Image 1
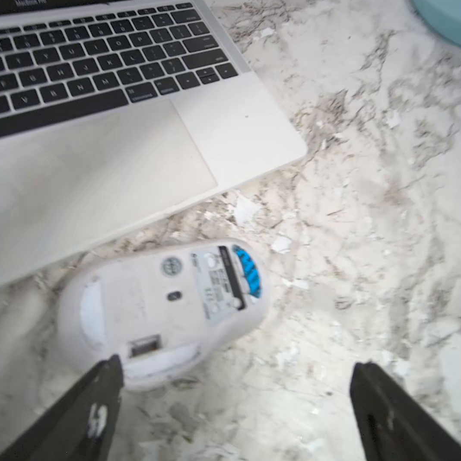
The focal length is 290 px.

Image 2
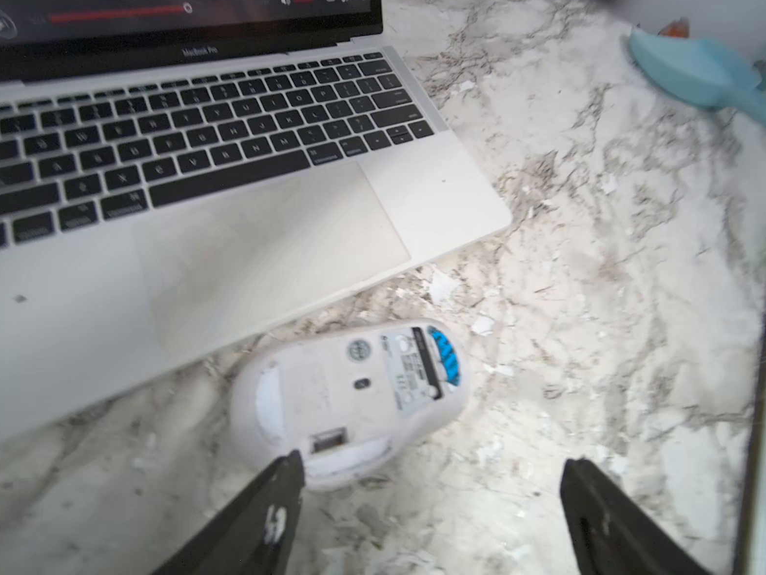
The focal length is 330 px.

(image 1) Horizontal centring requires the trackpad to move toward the right.
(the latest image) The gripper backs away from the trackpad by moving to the right.
